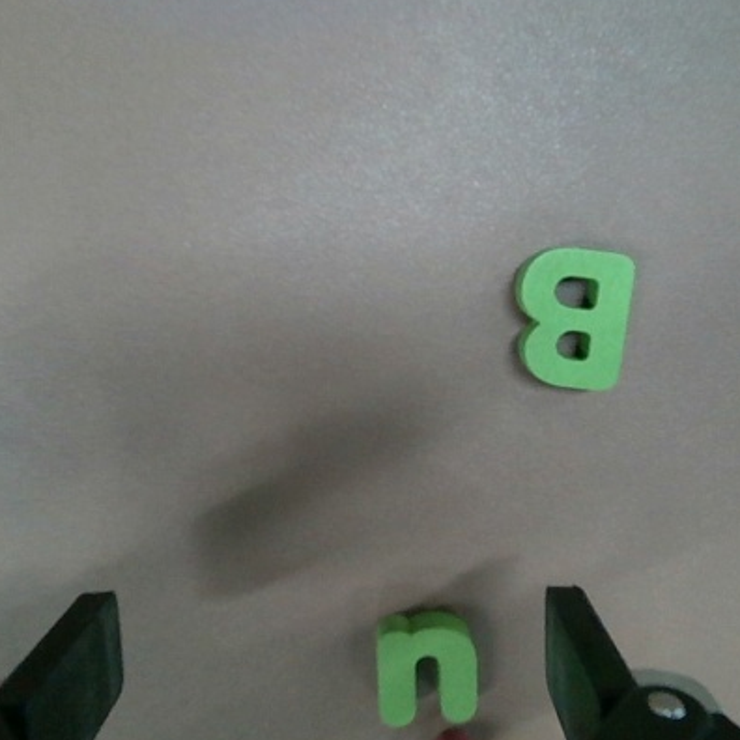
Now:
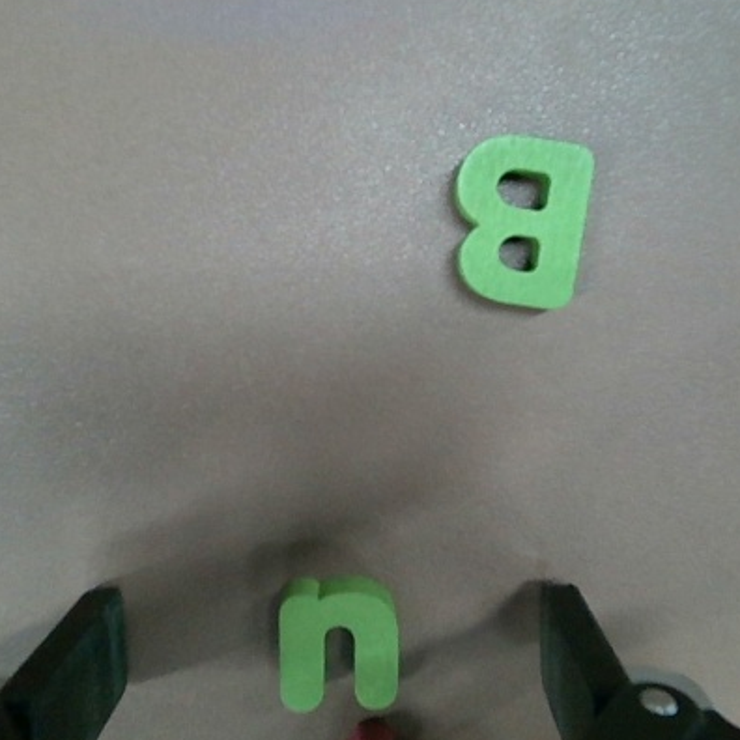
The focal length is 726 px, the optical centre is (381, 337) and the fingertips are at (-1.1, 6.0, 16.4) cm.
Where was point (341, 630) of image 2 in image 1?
[429, 660]
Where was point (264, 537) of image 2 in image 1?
[358, 581]
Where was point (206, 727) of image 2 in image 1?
out of view
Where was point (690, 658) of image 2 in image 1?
[708, 669]
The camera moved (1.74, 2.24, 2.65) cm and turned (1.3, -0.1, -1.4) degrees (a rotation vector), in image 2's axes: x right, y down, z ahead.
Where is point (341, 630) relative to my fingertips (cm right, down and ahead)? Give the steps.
Match in image 1: (429, 660)
Lens distortion: small
Corrected for the turn = (429, 660) rotated by (-1.3, 0.1, 1.4) degrees = (423, 681)
Disparity in x = 423 - 341 = 82 px
Pixels from centre = 423 - 381 = 42 px
Depth = (focal length × move right - pixels from centre × move ahead) / disparity = (726 × 1.74 - 42 × 2.65) / 82 = (1263.24 - 111.3) / 82 = 1151.94 / 82 = 14.0 cm
Right of the camera = (x - centre x) × depth / focal length = (341 - 381) × 14.0 / 726 = -0.8 cm
Down from the camera = (y - centre y) × depth / focal length = (630 - 337) × 14.0 / 726 = 5.7 cm
Offset = (right, down, depth) - fingertips = (-0.8, 5.7, 14.0) - (-1.1, 6.0, 16.4) = (0.3, -0.3, -2.4) cm
Between the fingers? yes
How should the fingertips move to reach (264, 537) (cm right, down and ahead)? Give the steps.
Match in image 1: (358, 581)
Lens distortion: small
Corrected for the turn = (358, 581) rotated by (-1.3, 0.1, 1.4) degrees = (353, 599)
Disparity in x = 353 - 264 = 89 px
Pixels from centre = 353 - 381 = -28 px
Depth = (focal length × move right - pixels from centre × move ahead) / disparity = (726 × 1.74 - (-28) × 2.65) / 89 = (1263.24 - (-74.2)) / 89 = 1337.44 / 89 = 15.0 cm
Right of the camera = (x - centre x) × depth / focal length = (264 - 381) × 15.0 / 726 = -2.4 cm
Down from the camera = (y - centre y) × depth / focal length = (537 - 337) × 15.0 / 726 = 4.1 cm
Offset = (right, down, depth) - fingertips = (-2.4, 4.1, 15.0) - (-1.1, 6.0, 16.4) = (-1.3, -1.9, -1.4) cm
Between the fingers? no
